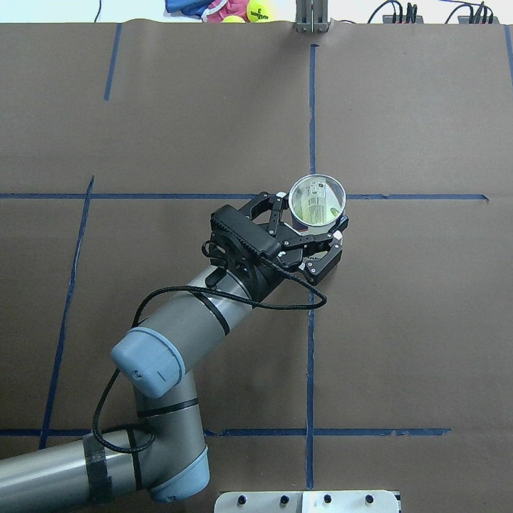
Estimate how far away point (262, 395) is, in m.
0.774
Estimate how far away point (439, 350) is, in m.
0.801
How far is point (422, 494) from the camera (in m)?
0.728
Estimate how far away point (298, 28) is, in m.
1.021
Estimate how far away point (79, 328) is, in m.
0.812
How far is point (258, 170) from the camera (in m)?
0.916
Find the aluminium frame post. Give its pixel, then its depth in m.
(311, 17), 0.993 m
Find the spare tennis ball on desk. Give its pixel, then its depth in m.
(256, 11), 1.120 m
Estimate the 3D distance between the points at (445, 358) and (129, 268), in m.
0.547
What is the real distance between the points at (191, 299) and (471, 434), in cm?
48.0
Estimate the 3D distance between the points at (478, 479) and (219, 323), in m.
0.465
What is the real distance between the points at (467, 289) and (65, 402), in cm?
66.6
